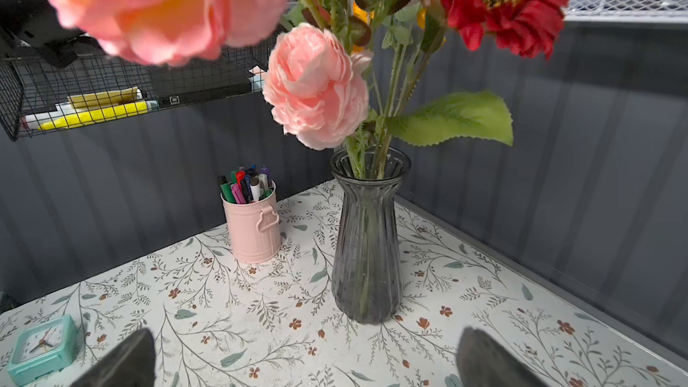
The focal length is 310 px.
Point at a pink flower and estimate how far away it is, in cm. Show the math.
Pixel: (314, 88)
Edges: (269, 66), (367, 111)
Apparent size = sqrt((367 - 269)^2 + (111 - 66)^2) = 108 px
Physical size: about 7.0 cm
Distance = focal length * physical size / apparent size = 310 * 7.0 / 108 = 20.1 cm
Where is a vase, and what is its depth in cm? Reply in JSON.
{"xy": [367, 289], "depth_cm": 40.9}
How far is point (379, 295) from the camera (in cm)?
41.1
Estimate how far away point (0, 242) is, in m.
0.506
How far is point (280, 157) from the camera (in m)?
0.749
